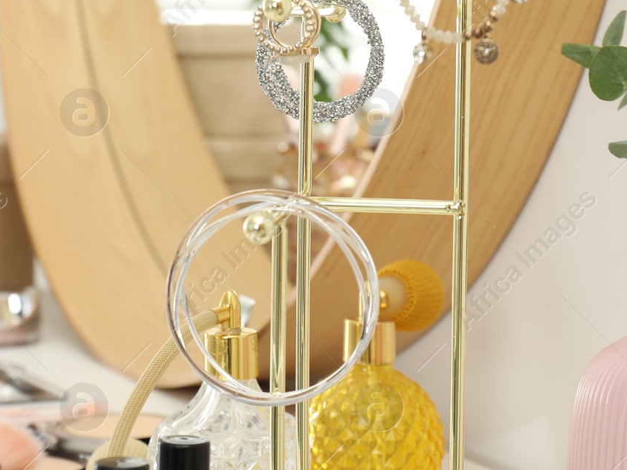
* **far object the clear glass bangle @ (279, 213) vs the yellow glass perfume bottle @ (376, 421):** The yellow glass perfume bottle
